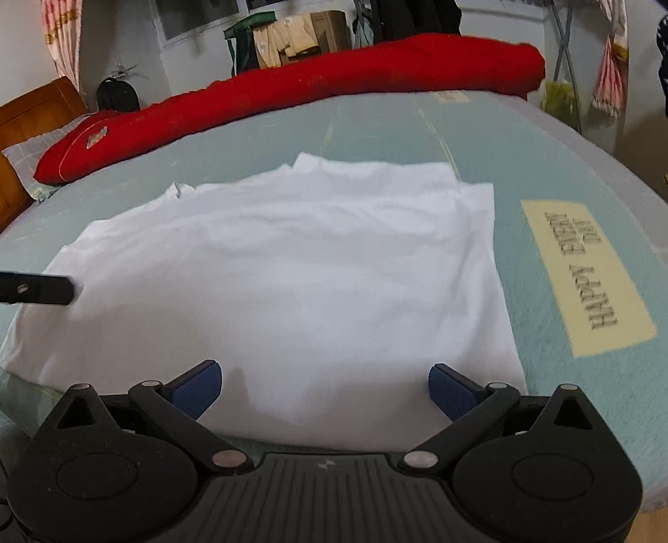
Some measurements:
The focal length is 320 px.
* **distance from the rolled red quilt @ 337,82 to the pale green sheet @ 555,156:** 55.0 cm.
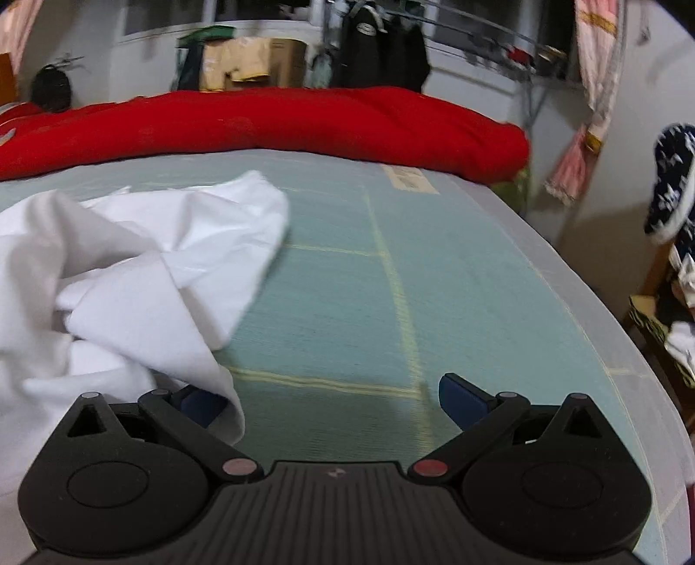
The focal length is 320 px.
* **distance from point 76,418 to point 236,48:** 178.1 cm.
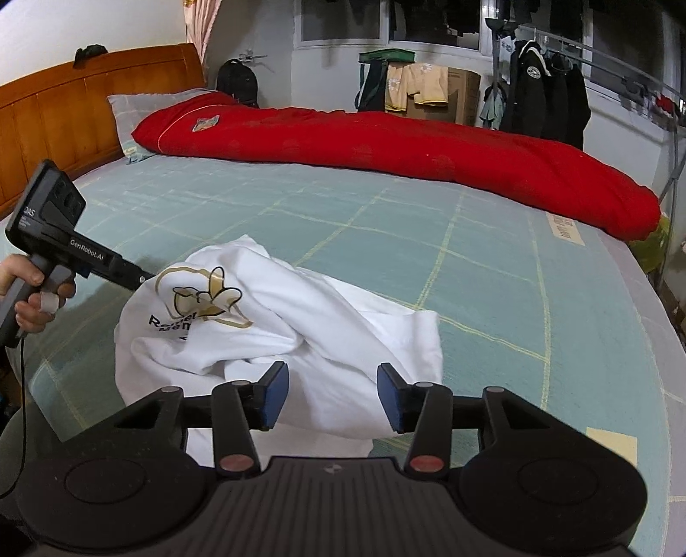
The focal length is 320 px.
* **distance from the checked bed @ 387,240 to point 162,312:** 34.7 cm.
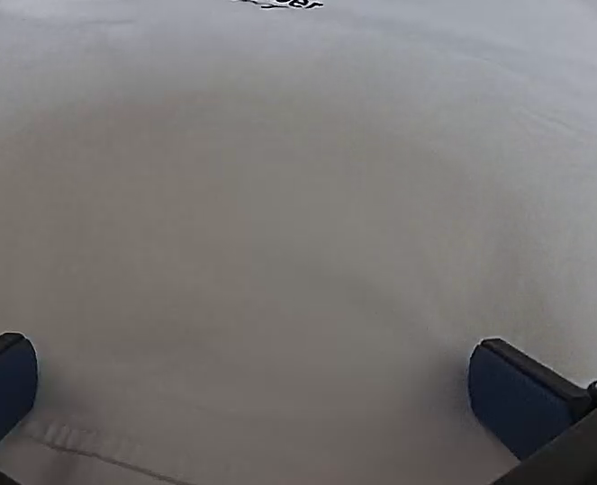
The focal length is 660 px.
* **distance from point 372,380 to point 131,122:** 11.7 cm.
